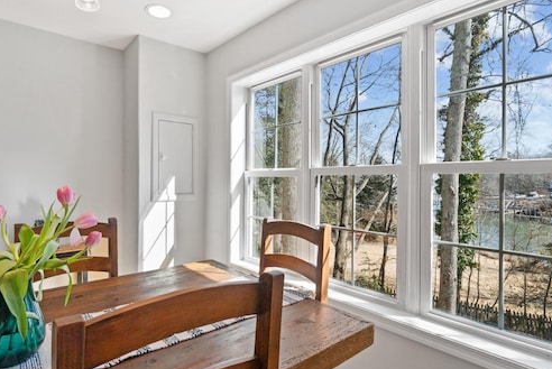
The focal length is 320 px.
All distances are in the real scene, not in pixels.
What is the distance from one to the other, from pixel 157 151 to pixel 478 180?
2266 mm

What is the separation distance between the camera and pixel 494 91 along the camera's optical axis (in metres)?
1.46

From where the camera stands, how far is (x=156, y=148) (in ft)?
8.68

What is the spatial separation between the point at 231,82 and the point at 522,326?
2371 mm

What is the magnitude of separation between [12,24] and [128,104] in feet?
3.14

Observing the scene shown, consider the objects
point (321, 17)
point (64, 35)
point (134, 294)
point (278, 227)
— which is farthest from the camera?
point (64, 35)

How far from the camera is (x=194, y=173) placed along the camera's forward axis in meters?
2.89

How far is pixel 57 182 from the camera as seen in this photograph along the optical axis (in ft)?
8.28

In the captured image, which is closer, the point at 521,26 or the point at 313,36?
the point at 521,26

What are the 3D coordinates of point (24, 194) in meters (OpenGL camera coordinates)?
(-1.94, -0.08, -2.38)

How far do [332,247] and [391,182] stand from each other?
0.57m

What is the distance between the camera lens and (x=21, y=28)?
2.36 metres

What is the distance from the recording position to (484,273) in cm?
147

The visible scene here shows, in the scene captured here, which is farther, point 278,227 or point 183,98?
point 183,98

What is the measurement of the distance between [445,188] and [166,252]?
2166mm

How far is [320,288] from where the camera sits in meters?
1.39

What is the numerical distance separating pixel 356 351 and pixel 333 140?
1351 millimetres

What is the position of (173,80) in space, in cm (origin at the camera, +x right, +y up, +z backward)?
(-90, 91, -274)

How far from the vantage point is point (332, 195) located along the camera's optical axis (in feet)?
6.84

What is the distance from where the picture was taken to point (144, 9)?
2.18 m

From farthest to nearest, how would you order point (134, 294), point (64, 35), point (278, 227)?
point (64, 35) > point (278, 227) > point (134, 294)

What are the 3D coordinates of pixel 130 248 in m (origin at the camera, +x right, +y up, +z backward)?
(-1.23, -0.54, -2.64)

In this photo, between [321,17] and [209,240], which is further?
[209,240]
